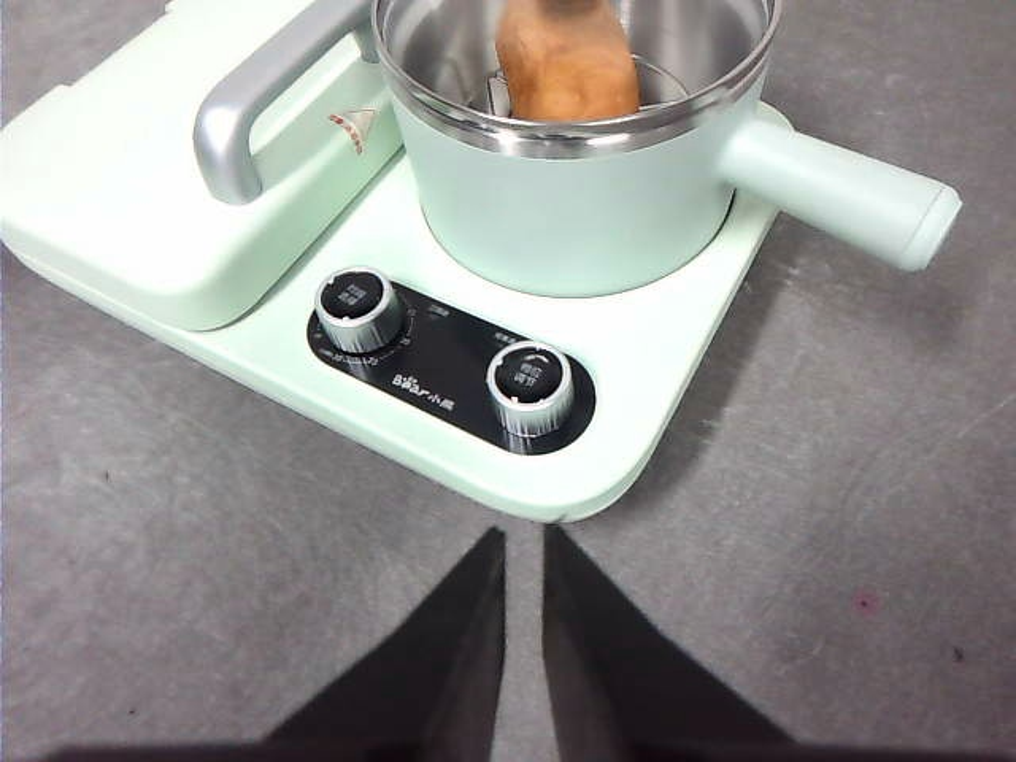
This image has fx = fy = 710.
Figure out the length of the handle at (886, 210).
About 3.2 inches.

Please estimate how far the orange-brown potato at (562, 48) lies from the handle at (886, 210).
About 5.3 inches, straight-line.

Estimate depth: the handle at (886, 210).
The camera is 9.8 inches from the handle at (886, 210).

